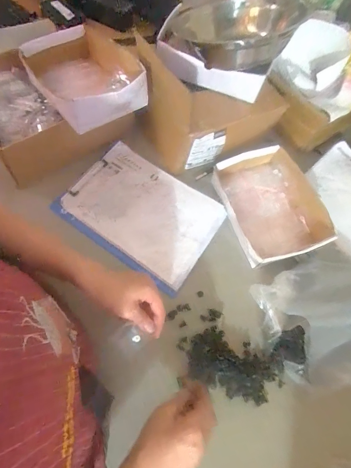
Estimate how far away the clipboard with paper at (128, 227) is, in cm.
58.9
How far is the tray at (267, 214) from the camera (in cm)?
58.6
